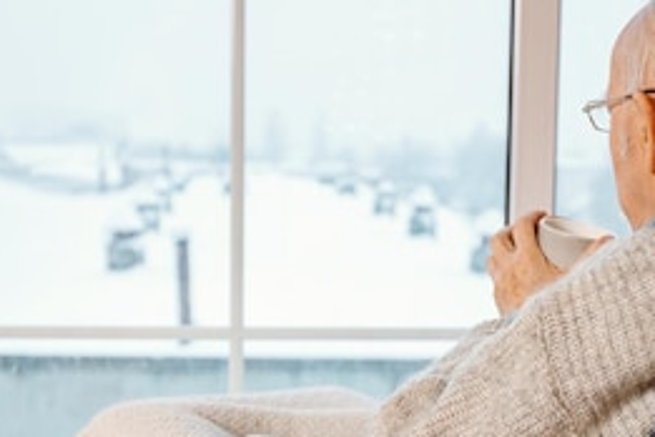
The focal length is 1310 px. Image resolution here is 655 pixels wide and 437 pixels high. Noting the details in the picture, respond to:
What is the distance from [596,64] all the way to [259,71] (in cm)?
57

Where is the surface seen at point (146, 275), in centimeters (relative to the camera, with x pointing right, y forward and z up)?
(-31, 224, -10)

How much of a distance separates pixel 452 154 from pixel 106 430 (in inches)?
38.1

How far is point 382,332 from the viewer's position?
2263 mm

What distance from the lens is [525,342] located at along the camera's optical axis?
116cm

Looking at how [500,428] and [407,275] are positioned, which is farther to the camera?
[407,275]

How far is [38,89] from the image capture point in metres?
2.21

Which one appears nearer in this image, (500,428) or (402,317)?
(500,428)

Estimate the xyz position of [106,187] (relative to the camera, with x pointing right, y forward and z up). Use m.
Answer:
(-0.37, 2.22, 0.05)

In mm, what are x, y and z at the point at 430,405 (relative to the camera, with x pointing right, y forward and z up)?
(98, 1234, -178)

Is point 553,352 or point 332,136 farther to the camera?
point 332,136

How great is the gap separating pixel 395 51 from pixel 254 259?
16.8 inches

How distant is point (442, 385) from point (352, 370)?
40.2 inches

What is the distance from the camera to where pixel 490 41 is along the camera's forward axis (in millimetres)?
2252

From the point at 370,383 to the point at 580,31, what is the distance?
2.30 feet

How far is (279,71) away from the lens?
87.5 inches

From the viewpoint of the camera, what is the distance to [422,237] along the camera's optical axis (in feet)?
7.47

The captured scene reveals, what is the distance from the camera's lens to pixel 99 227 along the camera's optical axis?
2.23 m

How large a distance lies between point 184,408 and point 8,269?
781 millimetres

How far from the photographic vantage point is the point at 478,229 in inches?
89.8

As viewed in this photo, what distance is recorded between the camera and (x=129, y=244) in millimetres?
2240
